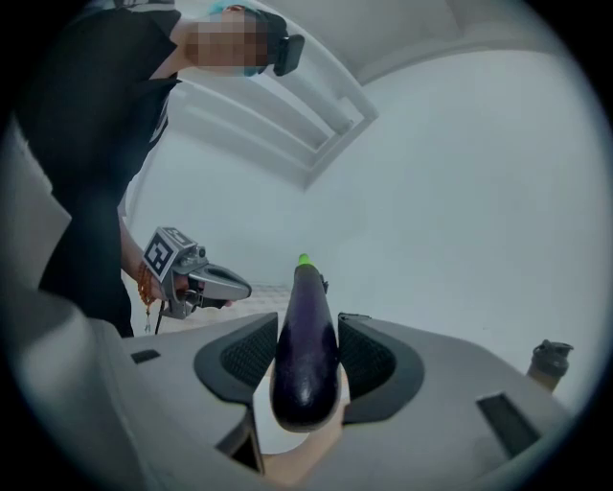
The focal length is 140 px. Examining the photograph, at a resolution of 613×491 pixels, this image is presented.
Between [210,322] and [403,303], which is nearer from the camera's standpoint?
[210,322]

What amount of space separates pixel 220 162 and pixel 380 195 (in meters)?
0.826

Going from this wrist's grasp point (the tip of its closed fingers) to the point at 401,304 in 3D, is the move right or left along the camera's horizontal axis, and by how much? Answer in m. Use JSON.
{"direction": "right", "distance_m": 0.331}

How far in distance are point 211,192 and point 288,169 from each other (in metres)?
0.519

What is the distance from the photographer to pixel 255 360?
0.073 meters

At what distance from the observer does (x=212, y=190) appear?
0.652m

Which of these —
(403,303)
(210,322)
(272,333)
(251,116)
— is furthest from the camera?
(251,116)

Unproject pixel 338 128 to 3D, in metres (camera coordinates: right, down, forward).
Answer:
(0.207, -0.766, 0.803)

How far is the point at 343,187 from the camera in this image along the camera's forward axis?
0.740m

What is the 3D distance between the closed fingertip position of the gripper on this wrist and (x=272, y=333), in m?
0.026

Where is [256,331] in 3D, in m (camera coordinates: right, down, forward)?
(-0.031, 0.053, 0.078)

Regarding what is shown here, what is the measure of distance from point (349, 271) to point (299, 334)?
0.556 meters

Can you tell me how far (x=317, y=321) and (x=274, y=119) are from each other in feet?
3.751

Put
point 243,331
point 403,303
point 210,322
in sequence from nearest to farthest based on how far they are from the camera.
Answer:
point 243,331, point 210,322, point 403,303

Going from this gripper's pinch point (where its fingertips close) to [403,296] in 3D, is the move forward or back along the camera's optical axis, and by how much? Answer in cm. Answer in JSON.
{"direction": "forward", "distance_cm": 32.0}

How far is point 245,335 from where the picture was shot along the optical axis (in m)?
0.069

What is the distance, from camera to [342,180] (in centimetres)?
75.4

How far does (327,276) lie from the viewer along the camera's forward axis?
701mm

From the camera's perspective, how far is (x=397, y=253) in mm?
479

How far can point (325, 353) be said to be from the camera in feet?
0.283

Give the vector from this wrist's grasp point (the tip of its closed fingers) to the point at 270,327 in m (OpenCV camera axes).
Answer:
(-0.020, 0.008, -0.011)

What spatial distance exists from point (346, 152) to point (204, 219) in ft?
2.881

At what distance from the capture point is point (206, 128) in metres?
0.570

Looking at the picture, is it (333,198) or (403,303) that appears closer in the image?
(403,303)

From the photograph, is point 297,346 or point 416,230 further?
point 416,230

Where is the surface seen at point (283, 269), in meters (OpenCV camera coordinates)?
(-0.157, 0.173, 0.947)

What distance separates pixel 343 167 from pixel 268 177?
0.456m
